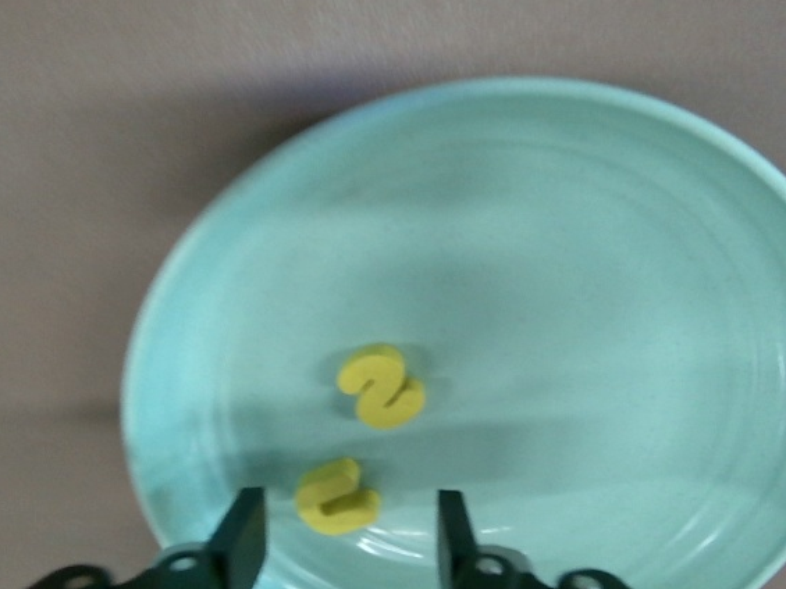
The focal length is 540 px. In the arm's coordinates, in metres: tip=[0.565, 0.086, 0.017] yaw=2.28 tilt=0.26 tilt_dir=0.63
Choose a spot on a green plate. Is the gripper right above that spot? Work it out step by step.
Green plate: pixel (610, 267)
Going straight down, the gripper lands at: (357, 497)
Offset right in the picture ≈ 0.072 m
Offset up in the picture ≈ 0.076 m
Picture right, in the arm's axes = (cos(yaw), sin(yaw)) = (cos(2.28), sin(2.28)) = (-0.651, 0.759)
Picture up, in the arm's axes = (-sin(yaw), cos(yaw)) = (-0.759, -0.651)
Move = offset right · picture right + offset up · picture up = 0.072 · (-0.651, 0.759) + 0.076 · (-0.759, -0.651) = (-0.105, 0.005) m
New position = tip + move = (0.565, 0.086) + (-0.105, 0.005) = (0.460, 0.091) m
Distance to move = √((-0.105)² + 0.005²) = 0.105 m
Lined up (within 0.02 m)? 0.105 ≥ 0.02, so no
